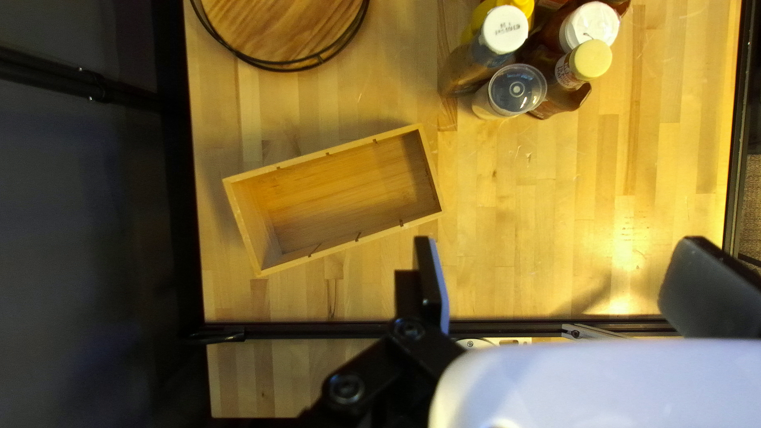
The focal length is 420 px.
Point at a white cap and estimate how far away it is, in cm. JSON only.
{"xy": [505, 23], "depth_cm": 37.5}
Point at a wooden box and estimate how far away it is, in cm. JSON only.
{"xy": [334, 198], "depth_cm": 60.2}
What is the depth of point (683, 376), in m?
0.072
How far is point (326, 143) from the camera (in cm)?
60.1
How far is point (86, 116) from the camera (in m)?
0.610
